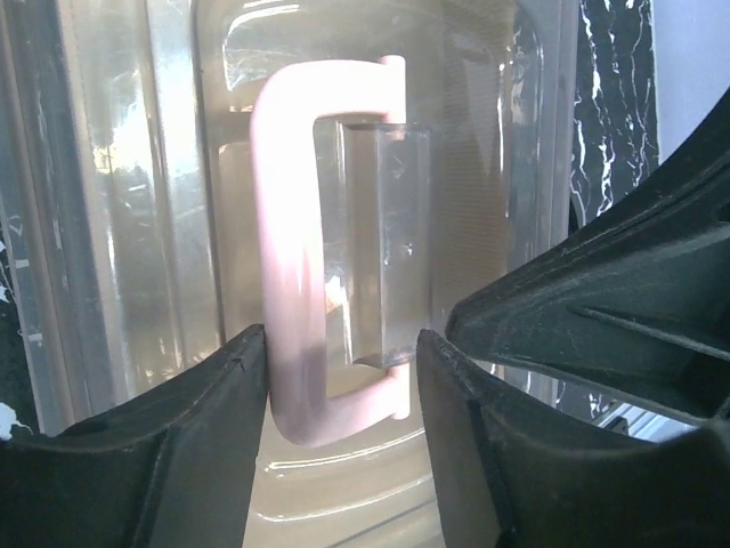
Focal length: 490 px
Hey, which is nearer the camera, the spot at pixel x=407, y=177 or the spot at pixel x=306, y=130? Should be the spot at pixel x=306, y=130.
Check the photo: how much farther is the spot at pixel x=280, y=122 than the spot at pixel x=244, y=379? 0.023 metres behind.
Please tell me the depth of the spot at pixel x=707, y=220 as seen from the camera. 0.127 metres or so.
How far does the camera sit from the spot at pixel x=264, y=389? I'd estimate 0.135 metres.
